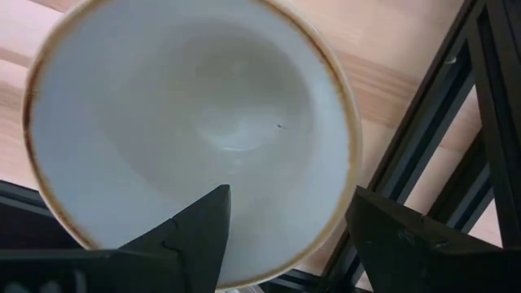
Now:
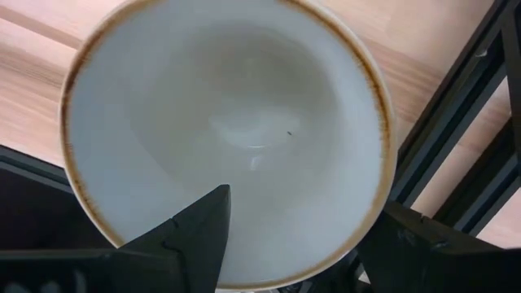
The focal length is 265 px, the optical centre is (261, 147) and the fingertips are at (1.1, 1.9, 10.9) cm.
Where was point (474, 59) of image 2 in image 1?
[445, 66]
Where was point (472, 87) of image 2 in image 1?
[447, 91]
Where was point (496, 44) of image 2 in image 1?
[464, 51]
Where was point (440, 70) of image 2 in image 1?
[416, 77]
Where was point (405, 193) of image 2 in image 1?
[395, 194]
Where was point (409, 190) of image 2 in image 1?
[397, 192]
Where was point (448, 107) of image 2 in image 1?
[426, 112]
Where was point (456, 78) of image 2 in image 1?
[431, 84]
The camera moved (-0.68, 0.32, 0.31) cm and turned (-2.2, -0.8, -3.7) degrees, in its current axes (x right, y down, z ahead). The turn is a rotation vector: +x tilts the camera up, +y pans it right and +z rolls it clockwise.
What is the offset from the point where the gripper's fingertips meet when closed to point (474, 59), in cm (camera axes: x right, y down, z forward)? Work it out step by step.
Same point in image 1: (445, 66)
Lens distortion: small
With the camera's turn undone = (445, 66) rotated by (2.2, 0.8, 3.7) degrees = (458, 66)
Disparity in x = 458 - 474 = -16 px
Pixels from centre = 458 - 261 = 197 px
Depth = (focal length · move right - pixels from centre · move ahead) / disparity = (265 · (-0.68) - 197 · 0.31) / (-16) = (-180.2 - 61.07) / (-16) = -241.27 / (-16) = 15.1 cm
Right of the camera ≈ 12.3 cm
Down from the camera ≈ -5.1 cm
From the fingertips = (right, down, depth) - fingertips = (12.3, -5.1, 15.1) - (1.1, 1.9, 10.9) = (11.2, -7.0, 4.2) cm
Between the fingers? no
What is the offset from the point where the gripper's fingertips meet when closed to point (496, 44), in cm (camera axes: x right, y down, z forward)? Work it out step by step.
Same point in image 1: (464, 51)
Lens distortion: small
With the camera's turn undone = (464, 51) rotated by (2.2, 0.8, 3.7) degrees = (479, 52)
Disparity in x = 479 - 496 = -17 px
Pixels from centre = 479 - 261 = 218 px
Depth = (focal length · move right - pixels from centre · move ahead) / disparity = (265 · (-0.68) - 218 · 0.31) / (-17) = (-180.2 - 67.58) / (-17) = -247.78 / (-17) = 14.6 cm
Right of the camera ≈ 13.1 cm
Down from the camera ≈ -5.8 cm
From the fingertips = (right, down, depth) - fingertips = (13.1, -5.8, 14.6) - (1.1, 1.9, 10.9) = (12.0, -7.7, 3.7) cm
Between the fingers? no
